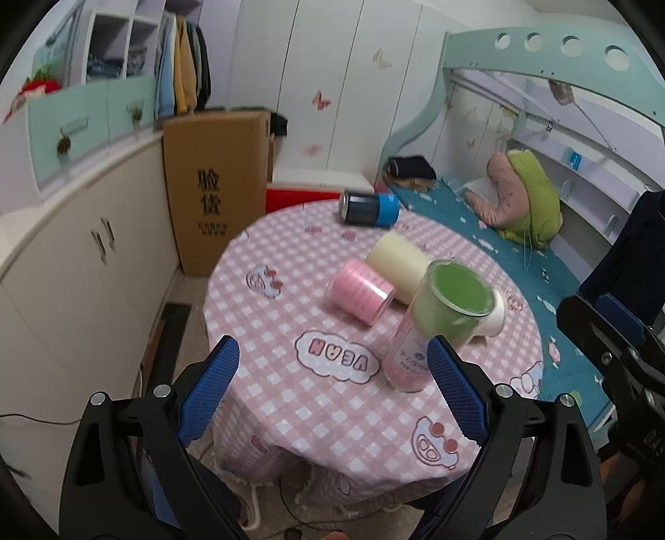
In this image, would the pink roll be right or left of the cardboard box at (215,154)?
right

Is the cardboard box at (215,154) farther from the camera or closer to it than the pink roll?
farther

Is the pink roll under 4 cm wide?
no

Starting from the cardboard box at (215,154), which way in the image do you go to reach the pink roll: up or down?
down

